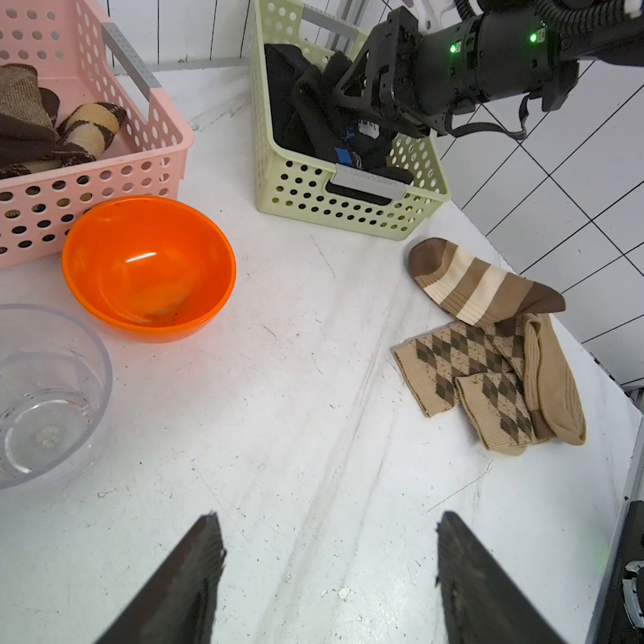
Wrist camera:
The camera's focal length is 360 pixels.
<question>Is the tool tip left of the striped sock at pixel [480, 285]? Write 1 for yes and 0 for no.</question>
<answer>1</answer>
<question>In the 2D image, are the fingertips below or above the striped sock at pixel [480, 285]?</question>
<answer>below</answer>
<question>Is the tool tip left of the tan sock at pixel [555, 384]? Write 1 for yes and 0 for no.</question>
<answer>1</answer>
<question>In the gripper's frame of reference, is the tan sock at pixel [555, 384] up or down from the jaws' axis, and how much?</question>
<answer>down 16.3 centimeters</answer>
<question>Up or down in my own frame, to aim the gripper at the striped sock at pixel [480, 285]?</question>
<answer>down</answer>
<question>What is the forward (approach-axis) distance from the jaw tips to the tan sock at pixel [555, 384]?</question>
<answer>approx. 28.4 centimeters</answer>
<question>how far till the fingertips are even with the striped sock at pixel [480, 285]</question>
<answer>approx. 33.7 centimeters</answer>
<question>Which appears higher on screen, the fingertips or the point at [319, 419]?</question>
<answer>the point at [319, 419]</answer>
